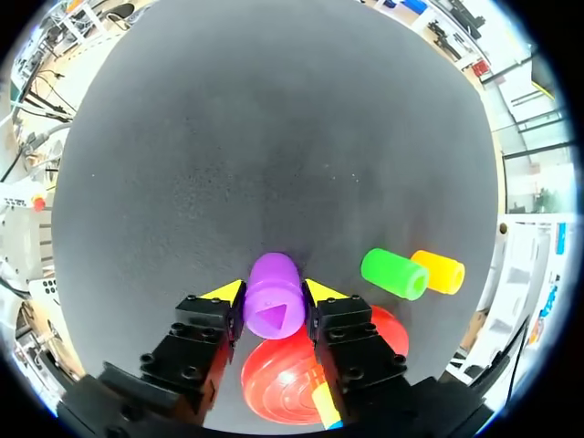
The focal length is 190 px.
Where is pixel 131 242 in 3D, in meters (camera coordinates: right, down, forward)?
(-0.118, 0.023, 0.119)

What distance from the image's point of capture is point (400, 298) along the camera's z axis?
0.14m

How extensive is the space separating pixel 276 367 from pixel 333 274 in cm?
8.4

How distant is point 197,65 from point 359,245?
20.7 centimetres

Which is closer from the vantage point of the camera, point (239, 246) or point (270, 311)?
point (270, 311)

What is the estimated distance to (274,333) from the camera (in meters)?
0.08

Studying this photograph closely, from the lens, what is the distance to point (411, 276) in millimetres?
88

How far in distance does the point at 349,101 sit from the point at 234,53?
112 millimetres

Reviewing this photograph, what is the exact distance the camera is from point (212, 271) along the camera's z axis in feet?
0.41

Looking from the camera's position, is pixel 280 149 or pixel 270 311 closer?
pixel 270 311

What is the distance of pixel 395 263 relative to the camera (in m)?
0.11

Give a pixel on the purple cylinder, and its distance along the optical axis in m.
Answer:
[274, 296], 0.080 m

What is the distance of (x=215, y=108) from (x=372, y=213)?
0.478 feet

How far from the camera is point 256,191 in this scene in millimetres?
129

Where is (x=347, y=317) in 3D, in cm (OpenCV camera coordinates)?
(2.7, 4.3, 6.7)

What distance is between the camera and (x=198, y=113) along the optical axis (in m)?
0.12

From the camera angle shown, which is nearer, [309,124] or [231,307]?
[231,307]

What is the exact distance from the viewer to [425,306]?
147mm
